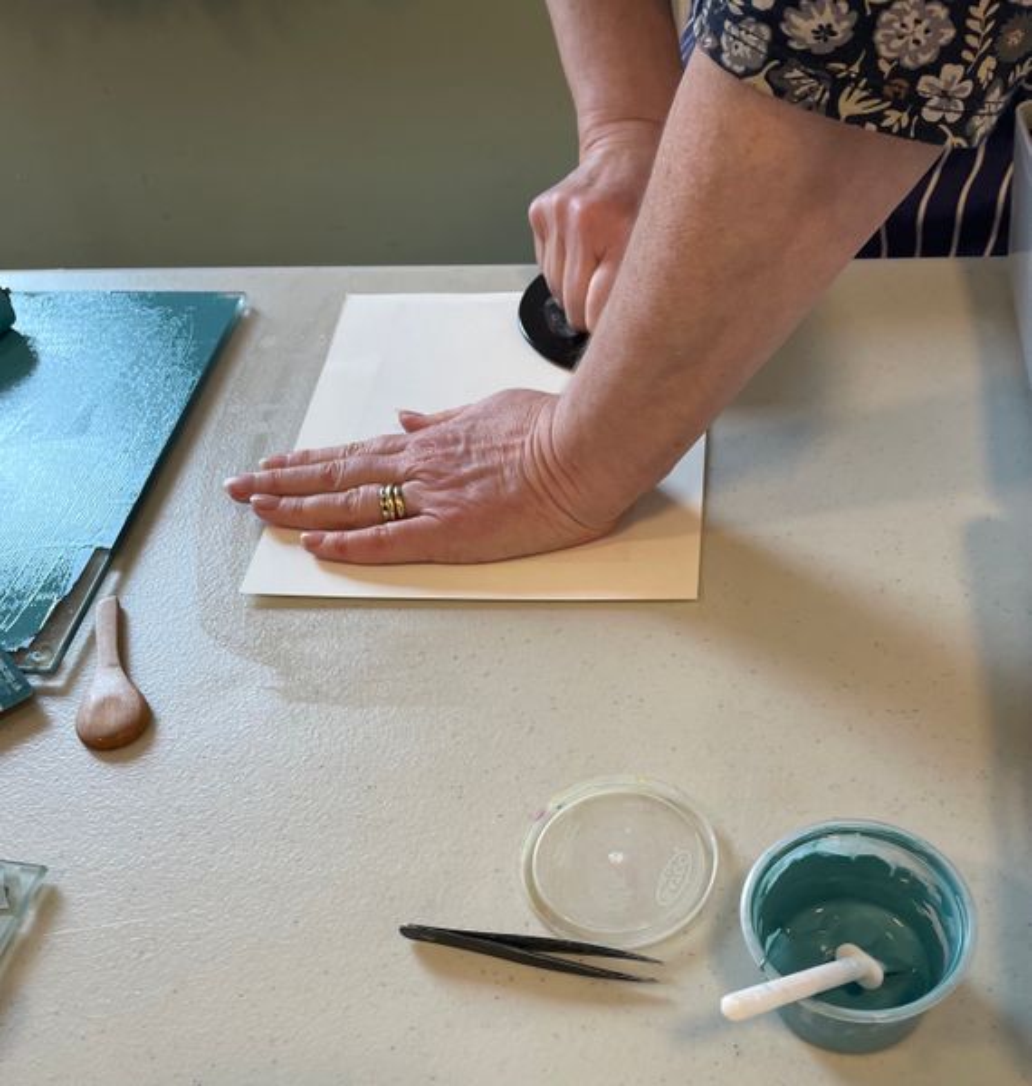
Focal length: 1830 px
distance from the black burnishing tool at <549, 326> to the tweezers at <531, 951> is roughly 45 cm
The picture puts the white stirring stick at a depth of 72 cm.
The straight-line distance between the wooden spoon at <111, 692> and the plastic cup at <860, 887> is 38 cm.
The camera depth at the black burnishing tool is 112 cm.
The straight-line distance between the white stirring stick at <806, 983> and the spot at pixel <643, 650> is 23 cm.
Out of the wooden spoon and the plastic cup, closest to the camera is the plastic cup.
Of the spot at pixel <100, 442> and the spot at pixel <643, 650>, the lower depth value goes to the spot at pixel <643, 650>.
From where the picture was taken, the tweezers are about 79 cm away.
